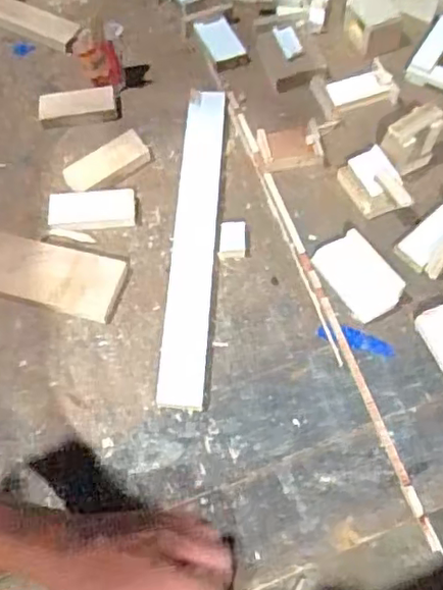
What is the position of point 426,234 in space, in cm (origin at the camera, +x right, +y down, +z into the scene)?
(22.4, -6.6, 67.5)

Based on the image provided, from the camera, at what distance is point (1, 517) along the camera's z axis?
458mm

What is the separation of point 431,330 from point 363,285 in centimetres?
8.3

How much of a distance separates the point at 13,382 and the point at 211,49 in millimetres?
500

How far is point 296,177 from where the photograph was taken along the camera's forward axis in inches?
29.46

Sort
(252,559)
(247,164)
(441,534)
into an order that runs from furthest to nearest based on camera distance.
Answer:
1. (441,534)
2. (247,164)
3. (252,559)

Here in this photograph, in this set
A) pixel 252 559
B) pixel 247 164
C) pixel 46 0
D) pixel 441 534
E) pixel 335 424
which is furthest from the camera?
pixel 441 534

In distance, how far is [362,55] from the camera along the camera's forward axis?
825 millimetres

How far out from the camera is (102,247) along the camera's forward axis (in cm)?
70.1

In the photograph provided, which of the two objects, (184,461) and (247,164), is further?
(247,164)

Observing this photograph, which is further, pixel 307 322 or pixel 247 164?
pixel 247 164

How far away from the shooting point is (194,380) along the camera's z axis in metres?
0.679

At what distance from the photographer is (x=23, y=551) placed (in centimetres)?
45.8

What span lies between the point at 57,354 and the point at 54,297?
6.1 cm

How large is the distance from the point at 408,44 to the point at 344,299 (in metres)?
0.385

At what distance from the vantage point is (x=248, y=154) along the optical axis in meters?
0.757

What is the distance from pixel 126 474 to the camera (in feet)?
1.930

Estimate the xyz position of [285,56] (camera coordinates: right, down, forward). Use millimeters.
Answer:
(82, -306, 804)

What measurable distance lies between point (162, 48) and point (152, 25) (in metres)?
0.036

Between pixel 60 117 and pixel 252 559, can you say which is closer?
pixel 252 559

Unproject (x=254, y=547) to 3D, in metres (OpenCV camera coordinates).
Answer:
(0.030, 0.226, 0.550)

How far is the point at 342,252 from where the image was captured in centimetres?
67.1

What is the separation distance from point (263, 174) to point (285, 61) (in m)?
0.165
